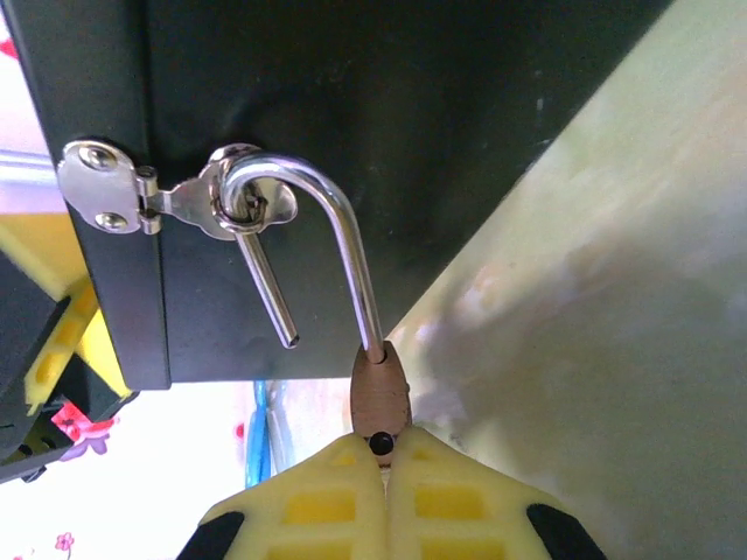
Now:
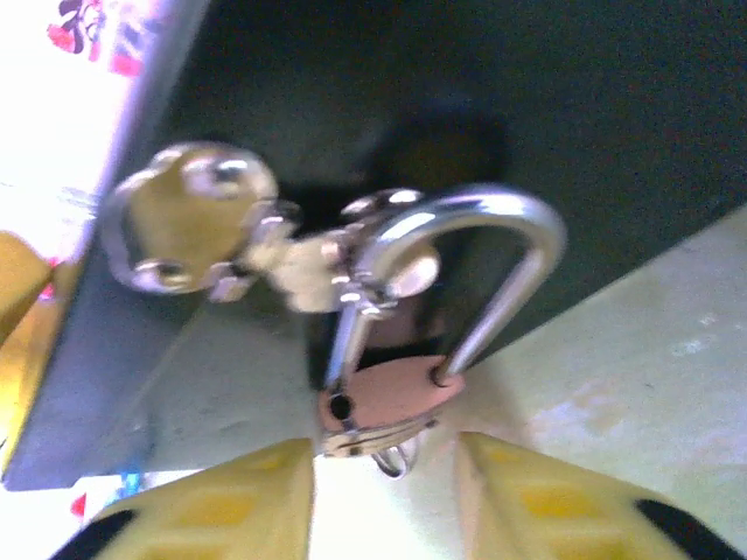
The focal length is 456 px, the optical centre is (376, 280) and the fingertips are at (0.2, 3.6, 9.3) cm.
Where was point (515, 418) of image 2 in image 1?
[446, 307]
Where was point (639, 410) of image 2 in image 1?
[506, 285]
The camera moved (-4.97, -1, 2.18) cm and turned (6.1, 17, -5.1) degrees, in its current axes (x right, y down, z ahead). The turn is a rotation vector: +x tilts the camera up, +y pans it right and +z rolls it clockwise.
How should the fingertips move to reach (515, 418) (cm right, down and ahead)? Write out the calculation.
In image 1: (446, 307)
Lens distortion: small
With the camera's turn undone = (446, 307) rotated by (-6.1, -17, 5.1) degrees = (305, 357)
Parallax in x = 305 − 515 = -210 px
Pixels from centre = 305 − 376 = -71 px
Depth = (focal length × move right − pixels from centre × move ahead) / parallax = (456 × (-4.97) − (-71) × 2.18) / (-210) = (-2266.32 − (-154.78)) / (-210) = -2111.54 / (-210) = 10.1 cm
Right of the camera = (x − centre x) × depth / focal length = (515 − 376) × 10.1 / 456 = 3.1 cm
Down from the camera = (y − centre y) × depth / focal length = (418 − 280) × 10.1 / 456 = 3.1 cm
Offset = (right, down, depth) − fingertips = (3.1, 3.1, 10.1) − (0.2, 3.6, 9.3) = (2.9, -0.5, 0.8) cm
Would the fingertips close on that exact spot? maybe
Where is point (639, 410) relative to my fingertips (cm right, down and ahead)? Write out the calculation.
In image 1: (506, 285)
Lens distortion: small
With the camera's turn undone = (506, 285) rotated by (-6.1, -17, 5.1) degrees = (365, 338)
Parallax in x = 365 − 639 = -274 px
Pixels from centre = 365 − 376 = -11 px
Depth = (focal length × move right − pixels from centre × move ahead) / parallax = (456 × (-4.97) − (-11) × 2.18) / (-274) = (-2266.32 − (-23.98)) / (-274) = -2242.34 / (-274) = 8.2 cm
Right of the camera = (x − centre x) × depth / focal length = (639 − 376) × 8.2 / 456 = 4.7 cm
Down from the camera = (y − centre y) × depth / focal length = (410 − 280) × 8.2 / 456 = 2.3 cm
Offset = (right, down, depth) − fingertips = (4.7, 2.3, 8.2) − (0.2, 3.6, 9.3) = (4.5, -1.3, -1.1) cm
Would the fingertips close on that exact spot? maybe
